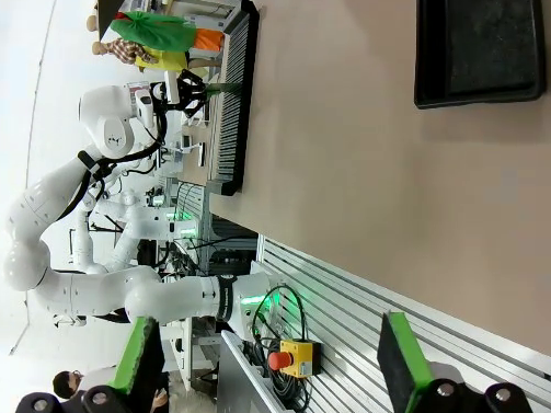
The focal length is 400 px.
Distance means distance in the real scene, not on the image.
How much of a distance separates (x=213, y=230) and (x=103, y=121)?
1343 mm

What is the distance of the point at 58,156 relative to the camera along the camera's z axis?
478.3 cm

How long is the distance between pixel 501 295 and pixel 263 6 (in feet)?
2.747

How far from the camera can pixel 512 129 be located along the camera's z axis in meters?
0.271

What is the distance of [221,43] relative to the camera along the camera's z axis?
3.814 meters

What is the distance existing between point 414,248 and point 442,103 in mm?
145

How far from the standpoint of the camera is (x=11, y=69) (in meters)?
4.276

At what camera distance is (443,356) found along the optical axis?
0.490m

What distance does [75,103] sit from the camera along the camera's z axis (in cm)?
473.9

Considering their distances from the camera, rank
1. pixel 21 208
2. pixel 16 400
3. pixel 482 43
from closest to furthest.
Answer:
1. pixel 482 43
2. pixel 21 208
3. pixel 16 400

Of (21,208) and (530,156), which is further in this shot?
(21,208)

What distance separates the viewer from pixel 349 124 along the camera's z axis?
504mm

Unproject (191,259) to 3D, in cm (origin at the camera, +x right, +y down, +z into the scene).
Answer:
(-47.2, 29.5, 216.5)

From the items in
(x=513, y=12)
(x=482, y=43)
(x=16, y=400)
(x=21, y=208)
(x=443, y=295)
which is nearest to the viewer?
(x=513, y=12)

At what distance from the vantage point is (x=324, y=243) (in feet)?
1.808

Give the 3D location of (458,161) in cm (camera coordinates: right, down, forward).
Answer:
(16.4, -4.0, 32.6)

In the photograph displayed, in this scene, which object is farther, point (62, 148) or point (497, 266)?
point (62, 148)

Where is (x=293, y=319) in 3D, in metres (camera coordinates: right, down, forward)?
(0.045, 0.279, 0.952)

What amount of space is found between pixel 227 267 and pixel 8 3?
4.905 meters

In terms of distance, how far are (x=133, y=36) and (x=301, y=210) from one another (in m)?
3.451

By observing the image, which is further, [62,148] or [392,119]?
[62,148]

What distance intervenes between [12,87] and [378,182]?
5.573 meters

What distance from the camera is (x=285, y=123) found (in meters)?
0.706
